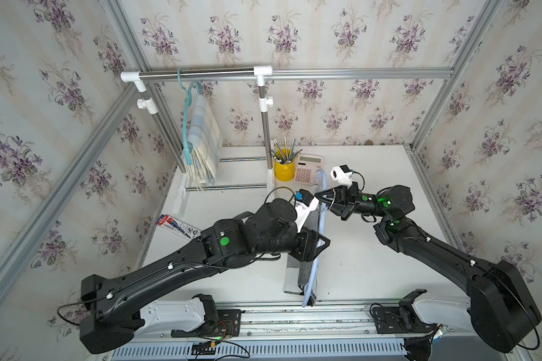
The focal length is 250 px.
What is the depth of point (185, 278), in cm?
41.2
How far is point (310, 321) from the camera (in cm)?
76.1
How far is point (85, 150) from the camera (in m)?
0.670
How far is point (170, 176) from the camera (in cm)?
116.3
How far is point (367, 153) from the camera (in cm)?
121.9
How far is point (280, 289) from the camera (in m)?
0.808
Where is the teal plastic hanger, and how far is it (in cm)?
(189, 146), 77.5 cm
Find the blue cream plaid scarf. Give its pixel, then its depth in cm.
(205, 143), 84.9 cm
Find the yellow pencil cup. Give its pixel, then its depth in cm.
(283, 172), 103.5 cm
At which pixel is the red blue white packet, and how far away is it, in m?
(169, 223), 0.947 m
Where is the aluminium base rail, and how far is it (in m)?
(307, 329), 0.736 m
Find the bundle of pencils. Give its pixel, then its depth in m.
(285, 154), 1.070 m
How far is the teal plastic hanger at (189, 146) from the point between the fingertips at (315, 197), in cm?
42.8
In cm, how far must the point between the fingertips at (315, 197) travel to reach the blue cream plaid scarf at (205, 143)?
44.3
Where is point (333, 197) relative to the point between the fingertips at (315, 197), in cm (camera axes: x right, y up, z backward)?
5.4, -0.5, -3.1
